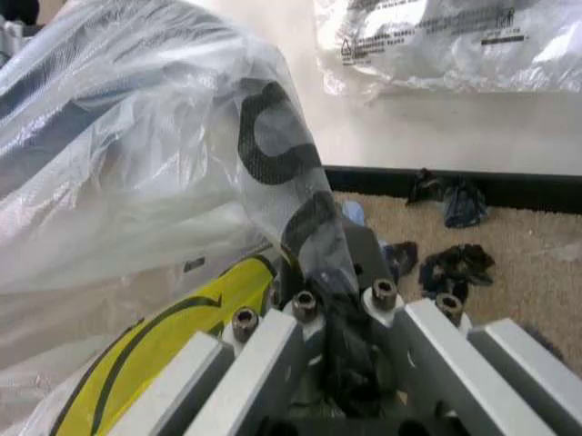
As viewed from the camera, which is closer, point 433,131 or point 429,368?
point 429,368

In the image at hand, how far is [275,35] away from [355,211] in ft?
0.96

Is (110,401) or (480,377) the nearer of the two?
(480,377)

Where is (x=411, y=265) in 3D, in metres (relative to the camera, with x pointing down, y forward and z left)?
(0.055, 0.489, -0.199)

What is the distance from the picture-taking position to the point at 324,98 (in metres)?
0.56

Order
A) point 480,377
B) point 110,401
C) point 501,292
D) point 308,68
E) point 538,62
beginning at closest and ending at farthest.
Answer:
point 480,377 < point 110,401 < point 538,62 < point 501,292 < point 308,68

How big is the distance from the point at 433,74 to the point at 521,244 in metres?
0.25

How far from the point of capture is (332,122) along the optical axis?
1.909ft

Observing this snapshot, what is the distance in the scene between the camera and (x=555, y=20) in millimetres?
289

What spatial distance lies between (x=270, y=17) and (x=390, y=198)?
1.126 feet

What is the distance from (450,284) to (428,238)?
3.36 inches

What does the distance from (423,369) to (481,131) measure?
47.4cm

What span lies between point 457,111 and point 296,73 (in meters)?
0.28

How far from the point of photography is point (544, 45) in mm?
299

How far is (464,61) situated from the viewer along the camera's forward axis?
346 millimetres

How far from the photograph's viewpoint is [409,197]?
564 mm

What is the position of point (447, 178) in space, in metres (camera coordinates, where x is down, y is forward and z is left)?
(-0.055, 0.510, -0.271)

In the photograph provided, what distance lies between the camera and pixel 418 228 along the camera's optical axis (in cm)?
52.8

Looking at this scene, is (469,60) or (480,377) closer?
(480,377)

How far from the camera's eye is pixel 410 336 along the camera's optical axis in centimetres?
8.2

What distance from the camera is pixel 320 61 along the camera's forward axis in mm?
471

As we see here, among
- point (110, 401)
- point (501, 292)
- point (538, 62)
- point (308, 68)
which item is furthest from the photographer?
point (308, 68)

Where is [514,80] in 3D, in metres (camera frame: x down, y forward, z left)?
(-0.115, 0.321, -0.244)
